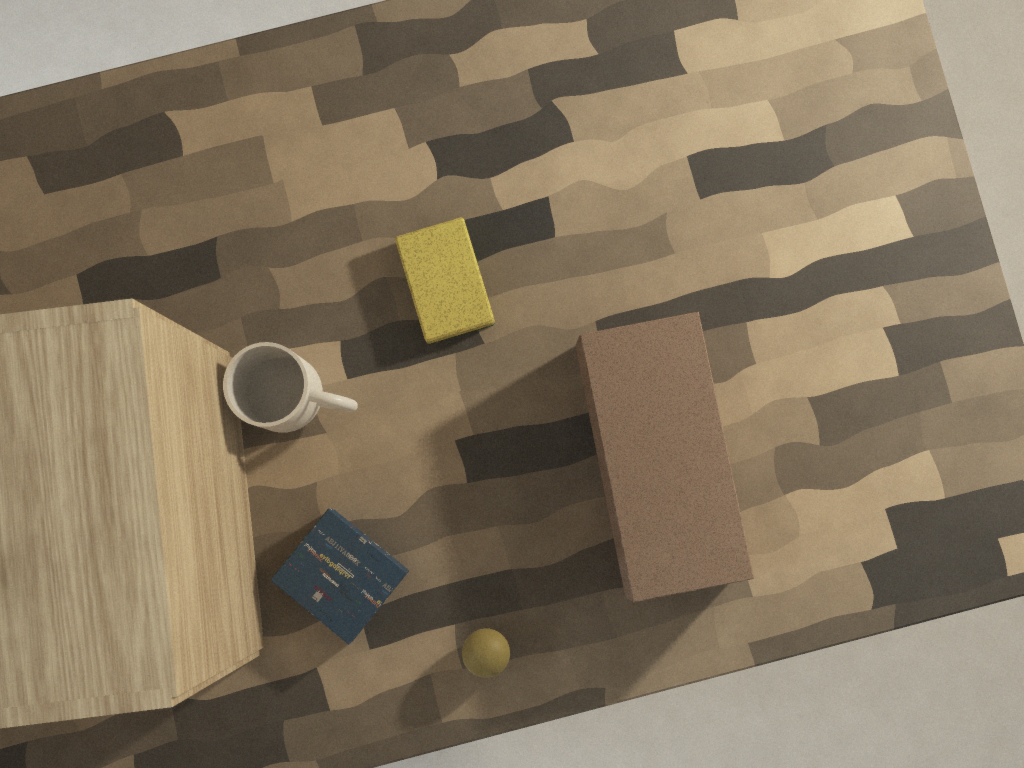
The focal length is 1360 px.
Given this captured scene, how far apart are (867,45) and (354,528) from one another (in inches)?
24.05

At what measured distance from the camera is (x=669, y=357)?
1086mm

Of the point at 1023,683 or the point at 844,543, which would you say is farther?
the point at 1023,683

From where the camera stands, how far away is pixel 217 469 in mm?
1040

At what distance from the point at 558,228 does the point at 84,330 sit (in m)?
0.452

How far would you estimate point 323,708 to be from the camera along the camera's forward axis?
1136 mm

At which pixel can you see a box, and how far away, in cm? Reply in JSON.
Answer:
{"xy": [339, 575], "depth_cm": 111.4}

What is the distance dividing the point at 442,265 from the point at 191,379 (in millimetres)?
254

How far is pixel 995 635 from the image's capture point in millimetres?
1918

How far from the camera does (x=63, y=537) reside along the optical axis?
0.849m

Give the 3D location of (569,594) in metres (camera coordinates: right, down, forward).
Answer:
(0.049, 0.178, 1.145)

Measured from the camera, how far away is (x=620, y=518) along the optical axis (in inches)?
42.28

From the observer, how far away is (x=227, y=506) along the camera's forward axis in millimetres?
1060

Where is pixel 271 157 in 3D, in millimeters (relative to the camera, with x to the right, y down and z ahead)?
(-209, -197, 1178)

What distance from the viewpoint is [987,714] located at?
6.261 ft

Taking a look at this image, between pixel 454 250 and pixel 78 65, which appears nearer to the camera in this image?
pixel 454 250

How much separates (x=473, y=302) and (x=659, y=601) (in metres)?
0.297

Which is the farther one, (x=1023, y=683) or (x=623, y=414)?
(x=1023, y=683)
